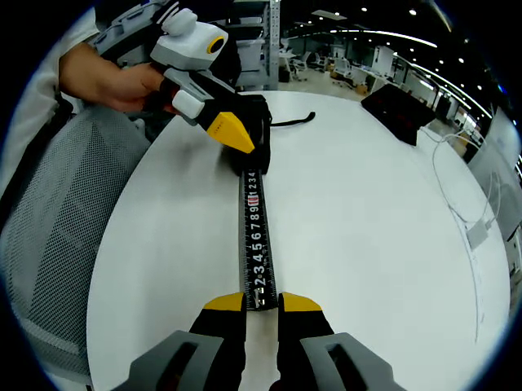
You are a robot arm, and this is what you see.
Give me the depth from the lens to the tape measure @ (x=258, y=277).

I'd say 116 mm.

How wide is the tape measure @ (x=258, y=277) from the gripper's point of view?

Looks like 24 mm.

